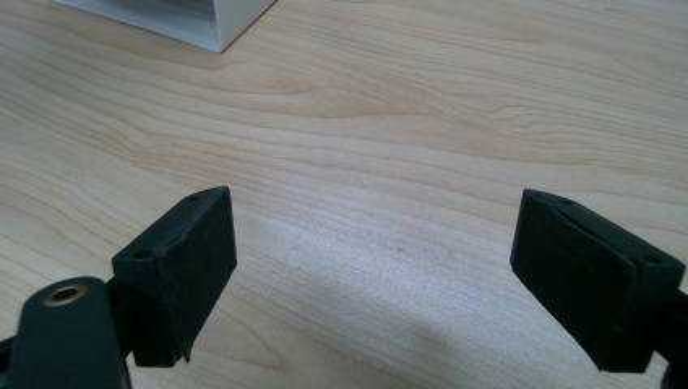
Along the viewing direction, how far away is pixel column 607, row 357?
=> 0.066 meters
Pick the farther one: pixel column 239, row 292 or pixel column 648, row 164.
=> pixel column 648, row 164
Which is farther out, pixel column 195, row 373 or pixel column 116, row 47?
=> pixel column 116, row 47
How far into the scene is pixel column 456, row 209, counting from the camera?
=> 0.154 meters
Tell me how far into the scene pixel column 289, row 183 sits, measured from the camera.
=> 0.159 meters
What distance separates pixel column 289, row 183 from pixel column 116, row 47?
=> 0.148 meters
